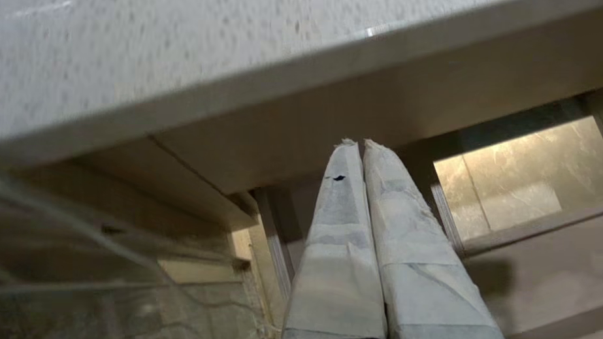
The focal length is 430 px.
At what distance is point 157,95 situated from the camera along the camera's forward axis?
0.669 ft

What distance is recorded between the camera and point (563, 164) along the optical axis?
77.9cm

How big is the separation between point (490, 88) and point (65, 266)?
38.9 centimetres

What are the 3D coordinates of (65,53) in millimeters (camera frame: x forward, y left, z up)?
(213, 115, 57)

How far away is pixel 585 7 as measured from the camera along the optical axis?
0.229 m

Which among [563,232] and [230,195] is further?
[563,232]

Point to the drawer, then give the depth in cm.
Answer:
(590, 250), 70.1 cm

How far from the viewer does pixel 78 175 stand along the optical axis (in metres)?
0.306

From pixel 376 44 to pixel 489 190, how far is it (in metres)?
0.647

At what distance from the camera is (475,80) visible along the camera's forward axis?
335 millimetres

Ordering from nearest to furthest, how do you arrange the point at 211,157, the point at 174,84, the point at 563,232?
the point at 174,84, the point at 211,157, the point at 563,232

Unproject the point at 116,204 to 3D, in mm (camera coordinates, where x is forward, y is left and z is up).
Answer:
(357, 153, -29)

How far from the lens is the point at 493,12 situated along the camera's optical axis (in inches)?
8.29

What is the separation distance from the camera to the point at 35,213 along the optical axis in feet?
0.842

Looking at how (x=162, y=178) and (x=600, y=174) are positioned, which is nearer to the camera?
(x=162, y=178)

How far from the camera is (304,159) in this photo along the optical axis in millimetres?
464

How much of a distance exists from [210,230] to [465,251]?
422mm

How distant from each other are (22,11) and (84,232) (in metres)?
0.146
